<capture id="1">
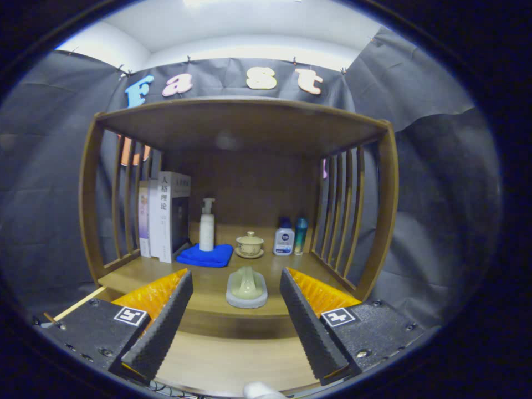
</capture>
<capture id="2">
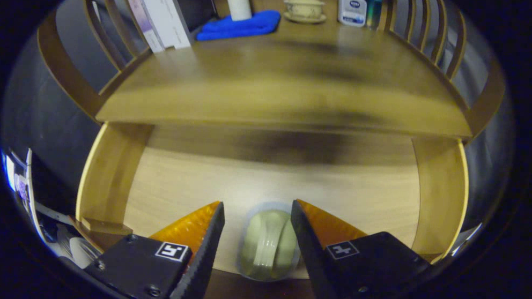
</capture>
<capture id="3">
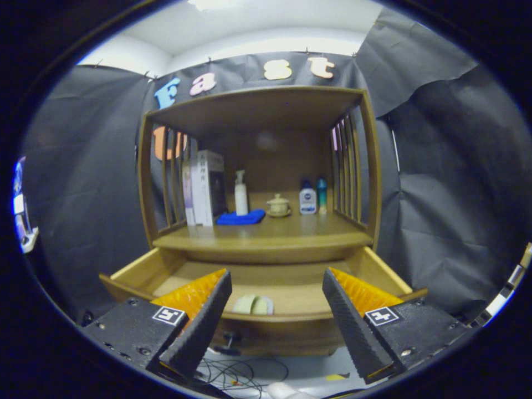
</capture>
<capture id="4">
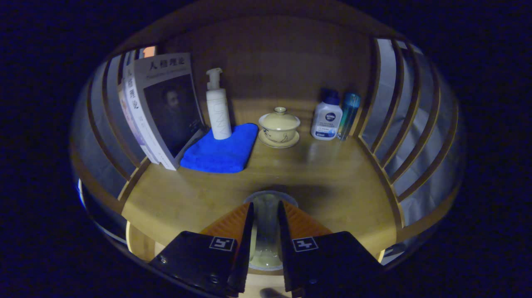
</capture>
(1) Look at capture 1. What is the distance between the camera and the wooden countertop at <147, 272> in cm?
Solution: Approx. 31.7cm
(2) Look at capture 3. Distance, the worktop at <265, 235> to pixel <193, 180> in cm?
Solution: Approx. 31.4cm
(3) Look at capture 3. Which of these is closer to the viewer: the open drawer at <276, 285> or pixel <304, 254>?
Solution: The open drawer at <276, 285>
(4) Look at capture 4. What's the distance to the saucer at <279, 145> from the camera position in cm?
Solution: Approx. 26.5cm
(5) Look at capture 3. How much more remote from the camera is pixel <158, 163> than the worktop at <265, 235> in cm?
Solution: Approx. 66.3cm
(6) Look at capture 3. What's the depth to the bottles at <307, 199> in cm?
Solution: Approx. 64.1cm
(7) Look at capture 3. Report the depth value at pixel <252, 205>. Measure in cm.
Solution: Approx. 70.9cm
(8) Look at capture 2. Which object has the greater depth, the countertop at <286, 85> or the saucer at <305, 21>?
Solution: The saucer
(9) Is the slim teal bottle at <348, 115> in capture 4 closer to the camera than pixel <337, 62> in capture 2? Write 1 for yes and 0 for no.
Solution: 0
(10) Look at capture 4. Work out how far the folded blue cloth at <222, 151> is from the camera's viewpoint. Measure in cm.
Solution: Approx. 24.6cm
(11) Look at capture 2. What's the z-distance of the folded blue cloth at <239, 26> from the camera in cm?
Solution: Approx. 21.3cm
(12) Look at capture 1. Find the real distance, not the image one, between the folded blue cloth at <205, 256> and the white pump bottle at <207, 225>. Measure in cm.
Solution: Approx. 12.3cm
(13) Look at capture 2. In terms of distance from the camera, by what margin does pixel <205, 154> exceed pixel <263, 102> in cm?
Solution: Approx. 10.8cm
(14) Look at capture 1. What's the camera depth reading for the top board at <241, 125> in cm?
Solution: Approx. 32.2cm
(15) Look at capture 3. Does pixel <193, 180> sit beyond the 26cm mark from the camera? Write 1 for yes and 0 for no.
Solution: 1
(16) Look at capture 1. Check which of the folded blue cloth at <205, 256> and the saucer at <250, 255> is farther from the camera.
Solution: The saucer
